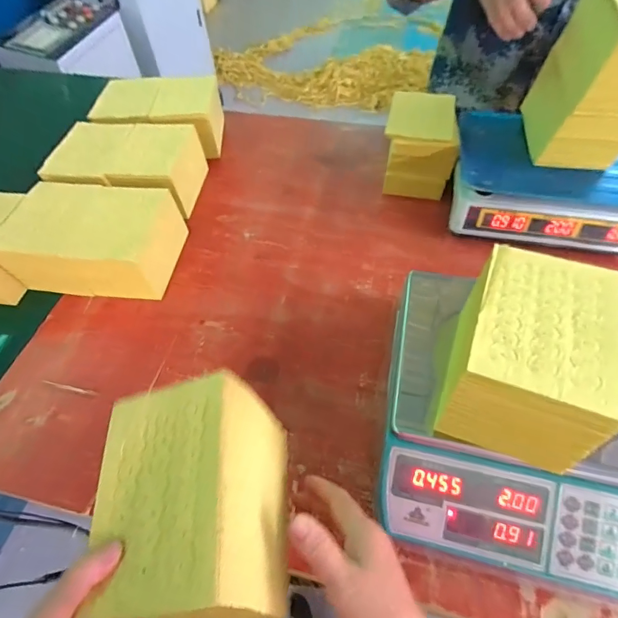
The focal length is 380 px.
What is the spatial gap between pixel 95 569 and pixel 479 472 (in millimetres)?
350

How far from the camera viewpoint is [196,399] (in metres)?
0.322

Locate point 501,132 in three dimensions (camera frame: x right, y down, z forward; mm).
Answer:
(352, -322, 700)

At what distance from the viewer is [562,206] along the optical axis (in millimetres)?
618

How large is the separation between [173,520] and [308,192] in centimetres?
66.6

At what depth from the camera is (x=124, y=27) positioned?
1856mm

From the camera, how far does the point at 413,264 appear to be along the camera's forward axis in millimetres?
660

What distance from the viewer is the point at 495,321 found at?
13.53 inches

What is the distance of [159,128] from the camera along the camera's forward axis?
0.747 meters

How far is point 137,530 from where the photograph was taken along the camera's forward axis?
284 millimetres

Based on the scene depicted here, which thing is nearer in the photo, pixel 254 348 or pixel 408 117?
pixel 254 348

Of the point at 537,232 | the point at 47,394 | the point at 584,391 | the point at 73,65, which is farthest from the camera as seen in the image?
the point at 73,65

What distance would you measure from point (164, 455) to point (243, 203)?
0.571m

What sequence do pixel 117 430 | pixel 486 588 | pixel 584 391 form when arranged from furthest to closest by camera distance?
pixel 486 588 → pixel 117 430 → pixel 584 391

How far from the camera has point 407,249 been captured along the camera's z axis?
682mm

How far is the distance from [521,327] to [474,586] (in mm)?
283

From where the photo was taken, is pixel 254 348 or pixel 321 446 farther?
pixel 254 348

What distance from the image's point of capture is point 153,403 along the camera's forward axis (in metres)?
0.340

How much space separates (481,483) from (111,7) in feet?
8.226

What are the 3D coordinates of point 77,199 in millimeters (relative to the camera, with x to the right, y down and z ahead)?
(-375, -177, 621)

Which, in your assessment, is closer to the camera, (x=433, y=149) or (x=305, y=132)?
(x=433, y=149)

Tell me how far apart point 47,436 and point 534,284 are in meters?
0.617

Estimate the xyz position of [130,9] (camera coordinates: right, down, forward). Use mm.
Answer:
(-866, -1455, 1867)
